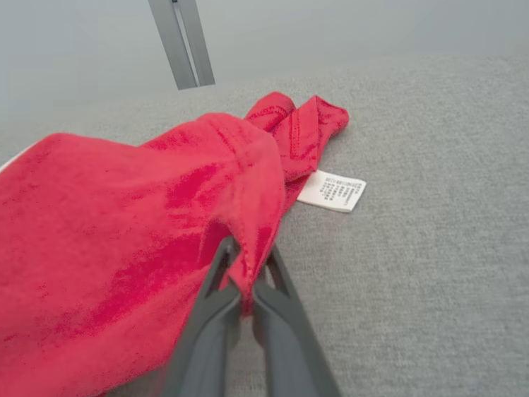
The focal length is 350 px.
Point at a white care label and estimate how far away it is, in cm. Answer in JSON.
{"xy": [332, 190], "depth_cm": 19.6}
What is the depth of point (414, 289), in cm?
14.9
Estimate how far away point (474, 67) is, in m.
0.28
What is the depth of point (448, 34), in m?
0.56
